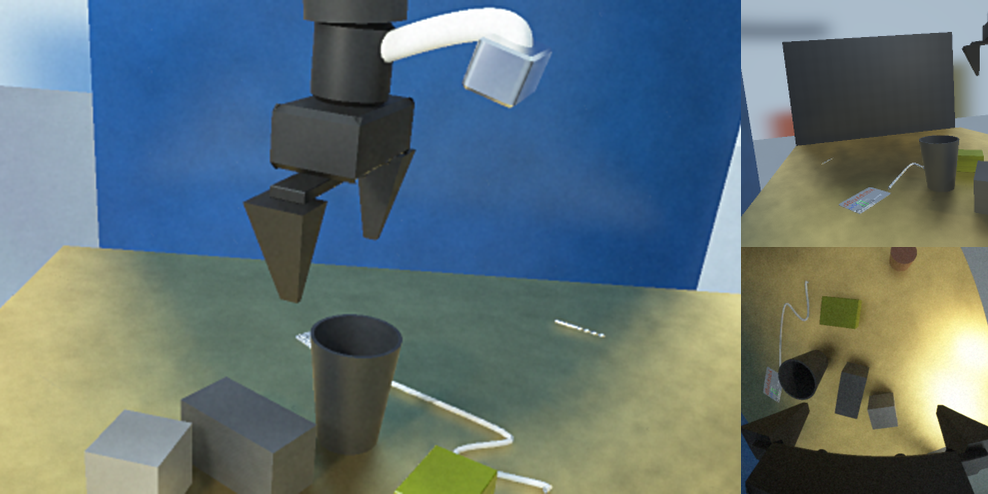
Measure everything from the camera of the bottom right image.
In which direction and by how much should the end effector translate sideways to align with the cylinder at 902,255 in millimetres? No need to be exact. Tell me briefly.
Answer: Roughly 38mm to the right.
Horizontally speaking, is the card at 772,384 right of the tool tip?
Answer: no
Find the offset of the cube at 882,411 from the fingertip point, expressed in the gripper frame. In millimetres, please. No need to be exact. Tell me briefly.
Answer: 8mm to the right, 110mm down and 154mm forward from the fingertips.
